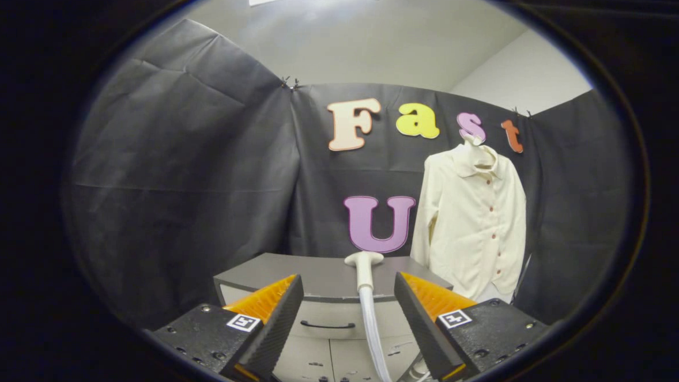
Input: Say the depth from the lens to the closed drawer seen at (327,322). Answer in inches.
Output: roughly 11.4 inches
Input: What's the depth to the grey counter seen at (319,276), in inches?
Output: roughly 16.6 inches
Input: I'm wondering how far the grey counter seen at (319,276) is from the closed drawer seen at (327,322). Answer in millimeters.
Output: roughly 148 millimeters
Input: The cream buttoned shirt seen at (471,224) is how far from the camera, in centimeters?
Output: roughly 44.6 centimeters
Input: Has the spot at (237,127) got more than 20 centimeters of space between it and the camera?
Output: yes
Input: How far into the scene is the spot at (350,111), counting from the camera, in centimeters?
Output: roughly 87.6 centimeters
